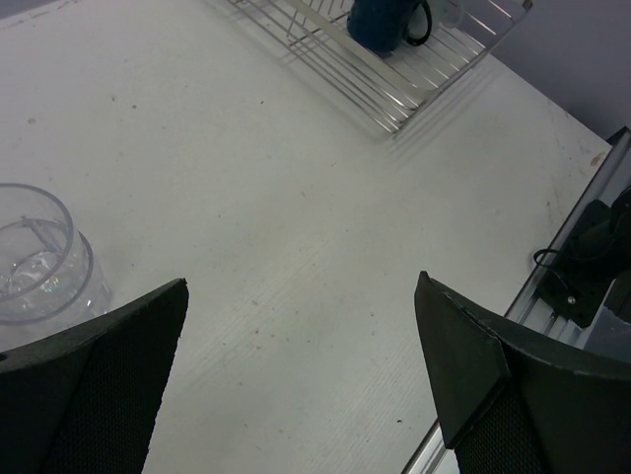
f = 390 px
Less than 70 centimeters from the camera: is that where the spot at pixel (142, 191) is? True or false?
Answer:
True
How far back from the lens is the spot at pixel (280, 256) (centimeters)? Digits only.
Answer:
42.2
Work out how far the spot at pixel (610, 417) is from the camera's viewpoint. Give it in centimeters. Digits only.
Answer:
6.0
Is it the case that the spot at pixel (169, 310) is closer to the camera than the spot at pixel (368, 47)? True or false?
Answer:
True
What's the depth to the spot at pixel (44, 363) (centimeters)? Digits only.
Answer:
7.3
Report the depth value at the spot at pixel (245, 278). Give it in centimeters. Digits only.
Answer:
40.2
